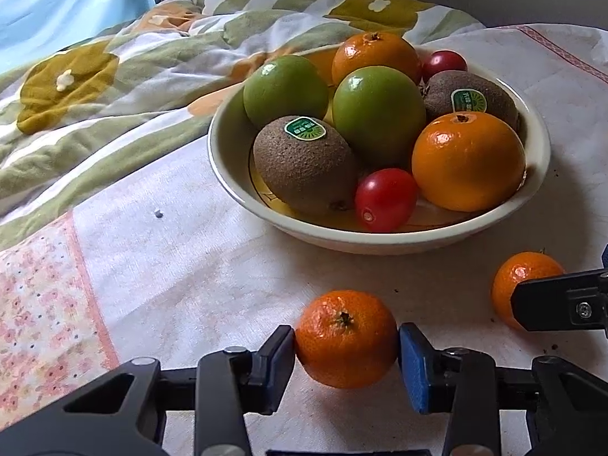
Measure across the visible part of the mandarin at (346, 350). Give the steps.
Real span ≈ 3.6 cm
Edge pixels: (346, 290), (346, 389)
Span in pixels = 389 - 290 = 99 px
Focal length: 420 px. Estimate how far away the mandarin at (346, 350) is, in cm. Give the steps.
Depth = focal length × real span / span in pixels = 420 × 3.6 / 99 = 15.3 cm
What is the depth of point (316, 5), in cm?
91.3
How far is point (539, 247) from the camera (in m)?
0.214
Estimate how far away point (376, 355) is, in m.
0.141
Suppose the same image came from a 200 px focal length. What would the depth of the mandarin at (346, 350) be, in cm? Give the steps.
Depth = focal length × real span / span in pixels = 200 × 3.6 / 99 = 7.3 cm
